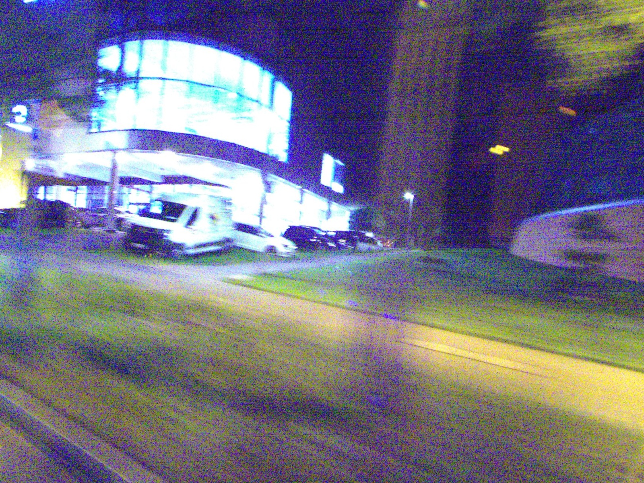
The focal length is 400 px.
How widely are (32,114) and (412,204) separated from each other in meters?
5.77

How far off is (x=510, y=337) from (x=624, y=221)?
12962mm

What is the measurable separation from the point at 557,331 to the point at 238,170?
934 inches

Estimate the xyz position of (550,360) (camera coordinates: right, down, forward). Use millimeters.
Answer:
(3493, 1750, 6120)

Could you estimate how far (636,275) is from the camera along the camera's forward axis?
15.2 meters

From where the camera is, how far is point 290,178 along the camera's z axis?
28140 millimetres

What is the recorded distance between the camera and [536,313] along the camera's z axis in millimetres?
9014

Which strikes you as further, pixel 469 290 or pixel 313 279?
pixel 313 279

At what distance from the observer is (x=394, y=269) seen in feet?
9.59

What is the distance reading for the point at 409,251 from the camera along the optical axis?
294cm

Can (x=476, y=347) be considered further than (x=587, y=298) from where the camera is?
No

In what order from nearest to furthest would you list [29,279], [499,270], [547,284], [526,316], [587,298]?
[29,279] → [526,316] → [587,298] → [547,284] → [499,270]

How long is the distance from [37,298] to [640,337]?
10.7 m

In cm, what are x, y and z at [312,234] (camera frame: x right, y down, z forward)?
(-71, -52, 2854)

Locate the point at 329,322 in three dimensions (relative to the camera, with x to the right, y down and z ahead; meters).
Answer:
(0.14, 1.37, 6.96)

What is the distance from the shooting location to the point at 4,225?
1813 cm

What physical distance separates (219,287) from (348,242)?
75.1 ft

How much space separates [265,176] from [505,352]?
21371mm

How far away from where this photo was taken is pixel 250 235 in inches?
795

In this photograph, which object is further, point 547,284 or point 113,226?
point 113,226

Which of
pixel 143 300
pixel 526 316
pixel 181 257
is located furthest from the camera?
pixel 181 257

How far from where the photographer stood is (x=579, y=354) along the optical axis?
21.6 ft

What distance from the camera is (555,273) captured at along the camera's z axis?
16.1 meters
